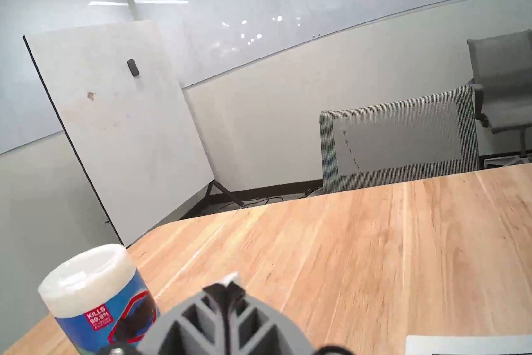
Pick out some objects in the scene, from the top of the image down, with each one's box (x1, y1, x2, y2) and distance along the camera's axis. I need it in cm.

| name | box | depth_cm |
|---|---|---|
| white rolling whiteboard | [25, 21, 214, 246] | 211.0 |
| gray mesh office chair | [320, 86, 479, 194] | 78.4 |

